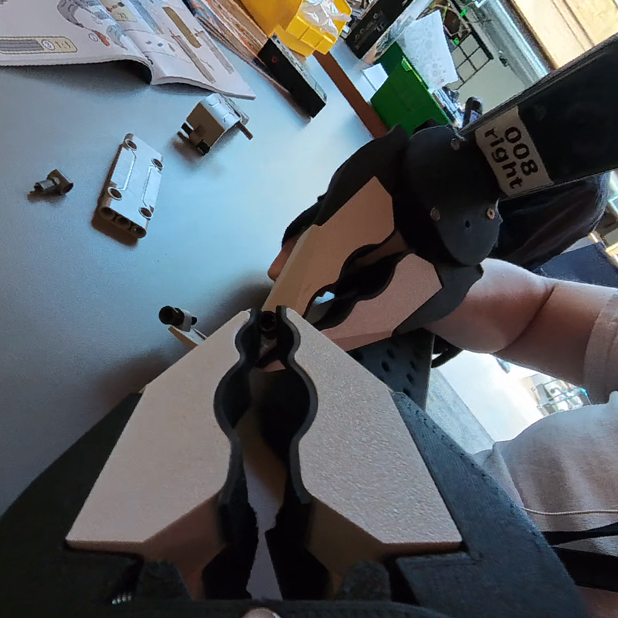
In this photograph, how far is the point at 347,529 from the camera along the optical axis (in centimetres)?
6.3

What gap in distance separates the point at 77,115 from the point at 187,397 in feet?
0.660

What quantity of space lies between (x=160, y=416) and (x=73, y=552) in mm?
32

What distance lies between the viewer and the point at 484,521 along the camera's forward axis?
6.6 centimetres

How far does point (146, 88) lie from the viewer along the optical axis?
291mm

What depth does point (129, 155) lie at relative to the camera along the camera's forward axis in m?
0.221

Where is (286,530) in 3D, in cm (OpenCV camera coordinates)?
(-1.1, 9.5, 16.1)

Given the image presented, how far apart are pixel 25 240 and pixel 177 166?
0.134m

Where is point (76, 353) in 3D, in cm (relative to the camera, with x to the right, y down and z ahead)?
(-8.6, 1.7, 13.9)

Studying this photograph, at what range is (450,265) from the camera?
21.7cm

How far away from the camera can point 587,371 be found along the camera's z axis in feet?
1.235

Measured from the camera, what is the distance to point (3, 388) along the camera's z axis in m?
0.115

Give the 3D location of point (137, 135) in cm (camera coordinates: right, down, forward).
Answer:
(-10.7, -10.2, 25.0)

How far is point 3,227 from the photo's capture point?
14.7 centimetres

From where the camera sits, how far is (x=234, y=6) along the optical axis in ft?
1.977
